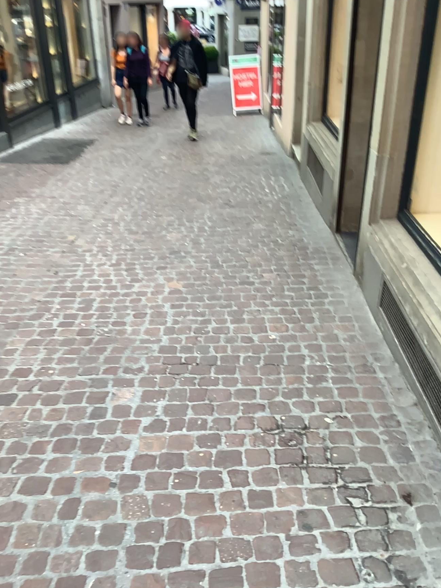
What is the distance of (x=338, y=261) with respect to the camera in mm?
3889

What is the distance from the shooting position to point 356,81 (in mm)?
3771

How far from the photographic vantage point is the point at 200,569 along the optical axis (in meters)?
1.62

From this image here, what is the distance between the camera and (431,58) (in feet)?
9.25

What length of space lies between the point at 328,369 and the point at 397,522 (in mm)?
944

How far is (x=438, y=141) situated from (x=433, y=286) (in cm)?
101

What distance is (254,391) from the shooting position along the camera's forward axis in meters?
2.47

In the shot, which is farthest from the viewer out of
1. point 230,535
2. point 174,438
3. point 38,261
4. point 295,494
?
point 38,261

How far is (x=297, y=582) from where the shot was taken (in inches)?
61.8

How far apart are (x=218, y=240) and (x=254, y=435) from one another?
244cm

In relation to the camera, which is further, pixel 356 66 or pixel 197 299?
pixel 356 66

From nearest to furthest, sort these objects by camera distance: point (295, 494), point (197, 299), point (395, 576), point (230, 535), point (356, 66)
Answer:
point (395, 576)
point (230, 535)
point (295, 494)
point (197, 299)
point (356, 66)

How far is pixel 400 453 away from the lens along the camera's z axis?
6.70ft

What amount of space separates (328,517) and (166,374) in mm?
1109

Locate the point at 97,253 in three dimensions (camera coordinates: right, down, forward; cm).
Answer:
(-95, -31, 423)

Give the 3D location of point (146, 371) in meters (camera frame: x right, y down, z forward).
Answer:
(-0.36, 0.38, 2.66)

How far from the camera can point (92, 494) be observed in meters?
1.92

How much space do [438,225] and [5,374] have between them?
2.37 metres

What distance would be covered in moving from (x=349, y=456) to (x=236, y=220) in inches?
123

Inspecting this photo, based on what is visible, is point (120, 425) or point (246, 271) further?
point (246, 271)

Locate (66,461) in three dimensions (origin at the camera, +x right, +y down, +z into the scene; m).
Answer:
(-0.59, 0.64, 2.08)

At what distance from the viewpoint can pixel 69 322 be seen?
10.4 ft
